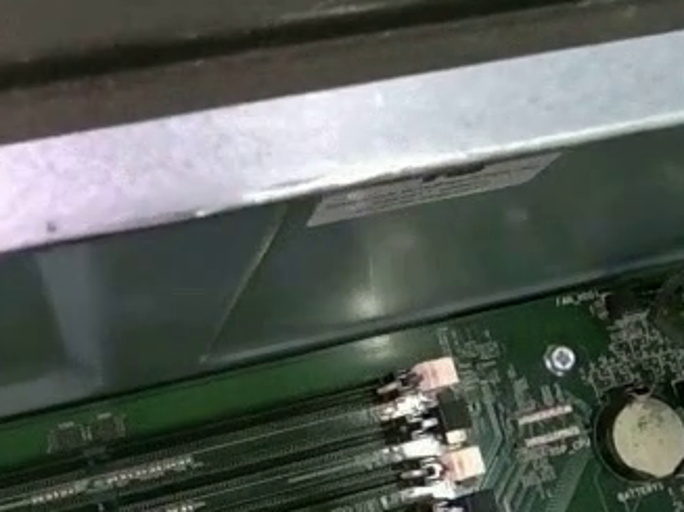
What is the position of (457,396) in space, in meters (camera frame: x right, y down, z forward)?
(0.026, 0.032, 0.191)

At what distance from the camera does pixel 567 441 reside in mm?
213

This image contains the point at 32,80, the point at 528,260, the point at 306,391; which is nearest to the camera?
the point at 32,80

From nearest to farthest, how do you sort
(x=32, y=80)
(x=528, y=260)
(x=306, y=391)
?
(x=32, y=80)
(x=528, y=260)
(x=306, y=391)

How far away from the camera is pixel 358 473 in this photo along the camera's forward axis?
7.64 inches

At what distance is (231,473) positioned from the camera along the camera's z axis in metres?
0.19

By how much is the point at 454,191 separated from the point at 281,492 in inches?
4.26

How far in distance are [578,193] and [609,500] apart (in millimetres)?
116

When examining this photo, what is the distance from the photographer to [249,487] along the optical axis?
18.7 cm

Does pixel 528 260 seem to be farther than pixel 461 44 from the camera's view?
Yes

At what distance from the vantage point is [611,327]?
0.740 feet

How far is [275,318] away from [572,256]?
65 mm

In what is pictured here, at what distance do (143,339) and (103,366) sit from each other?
0.02 metres

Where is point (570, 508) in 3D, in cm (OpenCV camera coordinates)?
(5.5, 6.2, 20.8)

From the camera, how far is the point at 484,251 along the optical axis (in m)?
0.15

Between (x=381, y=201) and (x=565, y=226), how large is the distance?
0.06m

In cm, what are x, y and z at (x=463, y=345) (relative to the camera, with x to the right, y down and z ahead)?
(3.0, 2.3, 21.3)

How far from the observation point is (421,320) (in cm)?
20.4

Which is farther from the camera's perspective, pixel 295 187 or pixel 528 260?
pixel 528 260

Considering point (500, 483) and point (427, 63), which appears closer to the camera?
point (427, 63)

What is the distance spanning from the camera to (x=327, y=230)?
10.5 cm

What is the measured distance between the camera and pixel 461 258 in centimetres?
14.7

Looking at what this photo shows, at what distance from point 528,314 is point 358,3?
0.576ft
